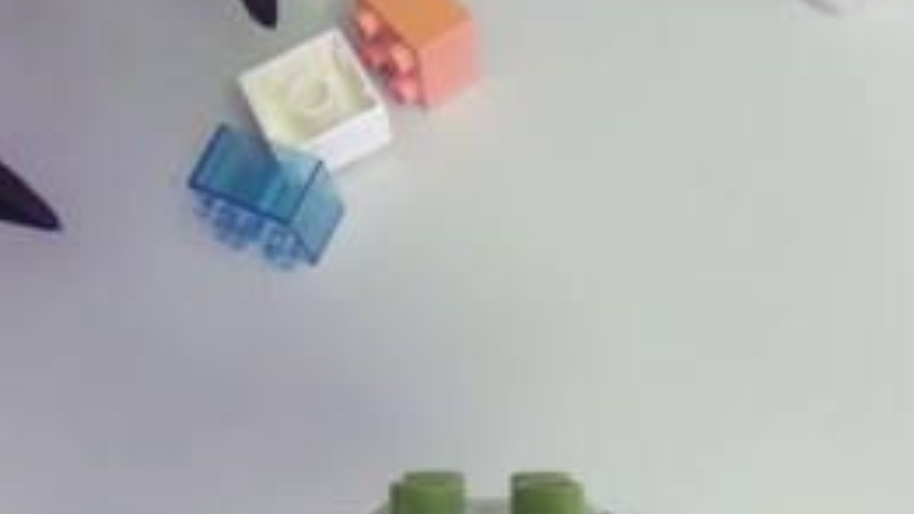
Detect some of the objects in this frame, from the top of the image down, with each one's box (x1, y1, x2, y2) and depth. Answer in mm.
1. white toy brick: [238, 31, 392, 171]; 208 mm
2. blue translucent toy brick: [189, 126, 343, 269]; 188 mm

